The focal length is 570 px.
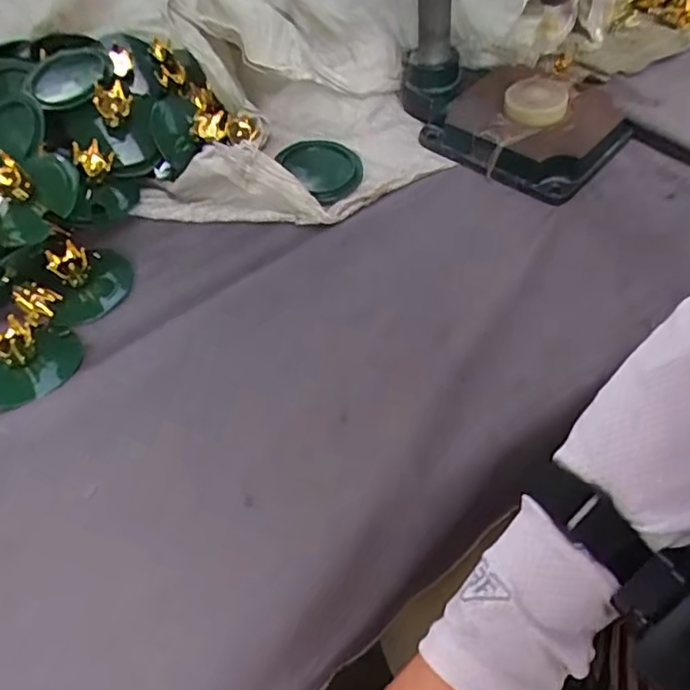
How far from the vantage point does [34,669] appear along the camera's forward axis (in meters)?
0.29

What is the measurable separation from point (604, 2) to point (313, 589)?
55.8 cm

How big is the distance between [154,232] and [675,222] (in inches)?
16.57

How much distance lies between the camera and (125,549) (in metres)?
0.33

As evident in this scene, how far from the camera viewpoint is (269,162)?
18.29 inches

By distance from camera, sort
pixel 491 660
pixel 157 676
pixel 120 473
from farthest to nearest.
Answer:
pixel 120 473 → pixel 157 676 → pixel 491 660

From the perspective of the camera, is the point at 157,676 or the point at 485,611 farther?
the point at 157,676

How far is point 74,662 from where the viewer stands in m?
0.30

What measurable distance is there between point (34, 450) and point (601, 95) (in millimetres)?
503

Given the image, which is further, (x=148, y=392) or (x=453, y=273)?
(x=453, y=273)

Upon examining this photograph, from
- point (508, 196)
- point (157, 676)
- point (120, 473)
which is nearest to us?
point (157, 676)

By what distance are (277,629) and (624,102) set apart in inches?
18.72

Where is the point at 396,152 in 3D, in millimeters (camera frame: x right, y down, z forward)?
(47, -173, 516)

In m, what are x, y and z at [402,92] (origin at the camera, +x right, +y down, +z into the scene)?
(0.055, -0.242, 0.549)

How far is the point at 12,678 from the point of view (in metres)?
0.29

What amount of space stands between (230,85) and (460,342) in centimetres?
31.9

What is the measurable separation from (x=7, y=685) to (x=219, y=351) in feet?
0.71

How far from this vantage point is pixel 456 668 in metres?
0.26

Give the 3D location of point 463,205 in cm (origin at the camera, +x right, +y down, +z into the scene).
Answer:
(9.4, -11.2, 45.7)

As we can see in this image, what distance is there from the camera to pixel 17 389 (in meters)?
0.40

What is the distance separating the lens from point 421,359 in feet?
1.30

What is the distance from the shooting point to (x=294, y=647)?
0.31m

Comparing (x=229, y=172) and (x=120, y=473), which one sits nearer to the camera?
(x=120, y=473)
